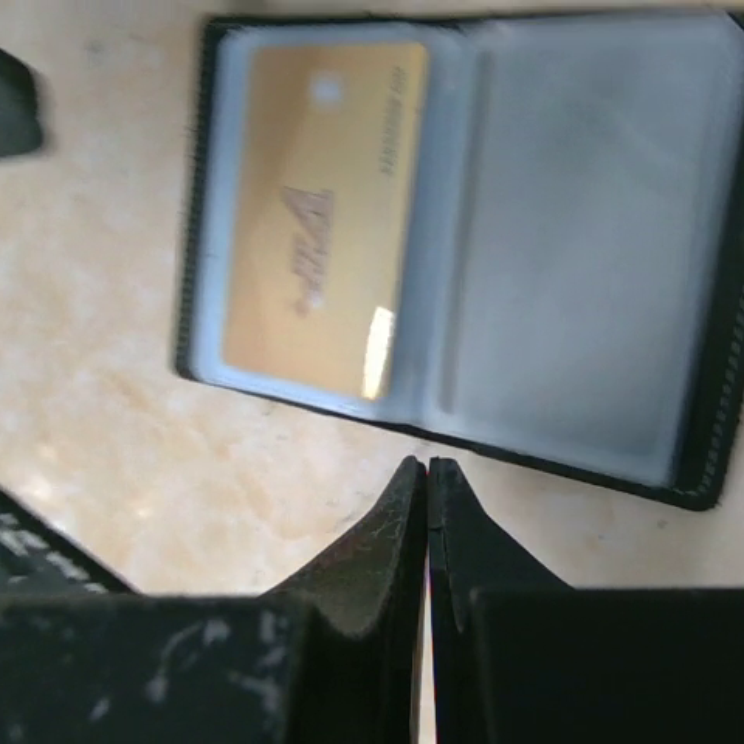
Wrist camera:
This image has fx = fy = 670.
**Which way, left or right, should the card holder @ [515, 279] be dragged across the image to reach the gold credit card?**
left

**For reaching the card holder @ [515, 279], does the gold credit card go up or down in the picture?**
down

